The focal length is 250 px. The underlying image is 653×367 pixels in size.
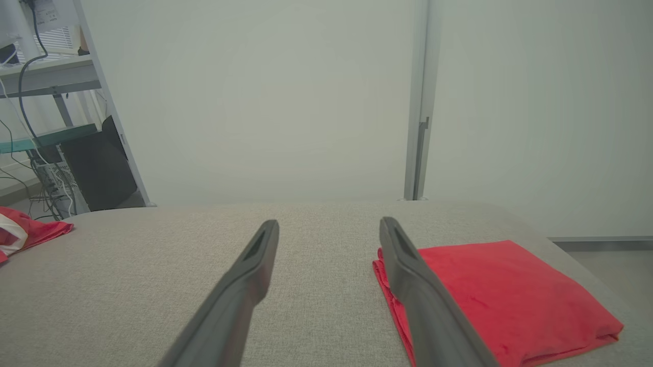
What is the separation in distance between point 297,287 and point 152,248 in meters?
0.271

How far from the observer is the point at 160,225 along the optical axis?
49.5cm

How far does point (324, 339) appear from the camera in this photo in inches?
10.05

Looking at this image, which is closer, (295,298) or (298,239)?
(295,298)

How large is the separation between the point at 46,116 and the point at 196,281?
3.069 m

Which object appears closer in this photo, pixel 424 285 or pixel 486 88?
pixel 424 285

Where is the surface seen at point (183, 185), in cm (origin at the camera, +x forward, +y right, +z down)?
(94.5, -53.4, -7.3)

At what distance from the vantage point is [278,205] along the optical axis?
55.9 cm

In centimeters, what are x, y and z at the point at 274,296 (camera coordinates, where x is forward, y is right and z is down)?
(30.5, -6.2, 11.1)

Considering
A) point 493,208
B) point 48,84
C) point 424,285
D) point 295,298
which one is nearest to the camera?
point 424,285

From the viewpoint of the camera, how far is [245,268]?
7.9 centimetres

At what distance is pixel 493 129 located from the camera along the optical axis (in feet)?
2.462

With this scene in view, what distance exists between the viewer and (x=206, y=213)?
1.789 ft

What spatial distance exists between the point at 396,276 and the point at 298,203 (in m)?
0.487

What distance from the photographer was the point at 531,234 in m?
0.421

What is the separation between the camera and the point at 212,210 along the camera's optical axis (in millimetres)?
556

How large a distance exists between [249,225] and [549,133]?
2.951 ft

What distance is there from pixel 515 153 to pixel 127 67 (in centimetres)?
125.5

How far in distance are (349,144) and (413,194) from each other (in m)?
0.285

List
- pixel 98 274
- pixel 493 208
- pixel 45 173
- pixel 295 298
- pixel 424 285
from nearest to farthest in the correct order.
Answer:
1. pixel 424 285
2. pixel 295 298
3. pixel 98 274
4. pixel 493 208
5. pixel 45 173

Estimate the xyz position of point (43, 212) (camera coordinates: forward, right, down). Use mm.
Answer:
(1402, -1652, 44)

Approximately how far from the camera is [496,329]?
8.92 inches

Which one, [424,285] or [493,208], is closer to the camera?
[424,285]
